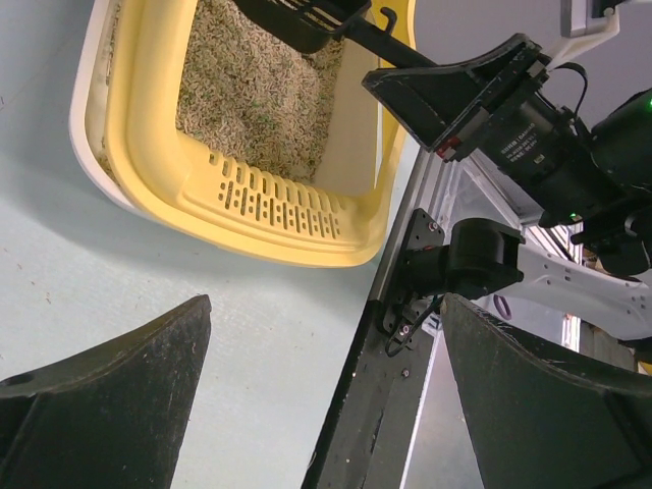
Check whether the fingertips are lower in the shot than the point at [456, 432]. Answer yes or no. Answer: no
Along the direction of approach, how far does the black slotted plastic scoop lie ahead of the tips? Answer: roughly 23.1 cm
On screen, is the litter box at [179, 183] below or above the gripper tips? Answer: above
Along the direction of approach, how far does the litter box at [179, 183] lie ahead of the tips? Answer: roughly 12.3 cm
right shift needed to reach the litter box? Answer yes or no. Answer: no
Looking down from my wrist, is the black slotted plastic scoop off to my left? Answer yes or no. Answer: yes
